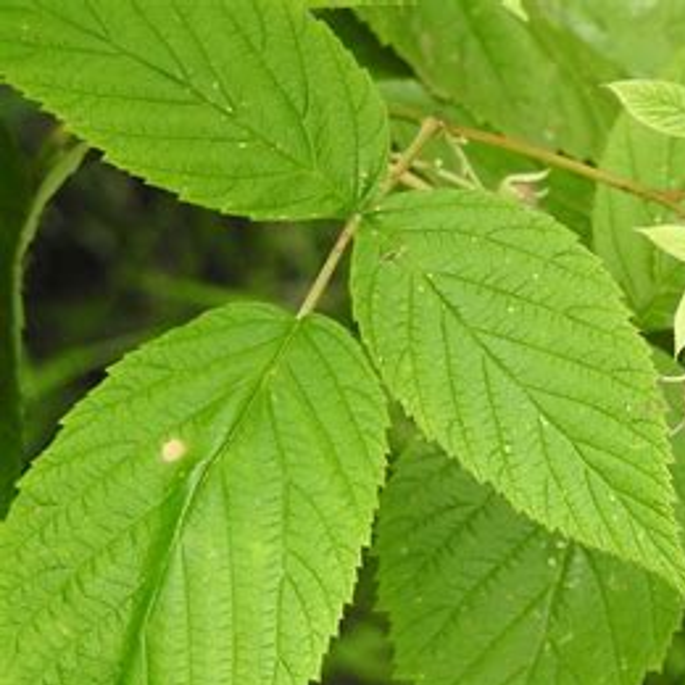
(1) Report the point-to-point distance between the light green leaf at (x=520, y=367) and the hairy stem at (x=356, y=217).
Solution: approximately 1.3 inches
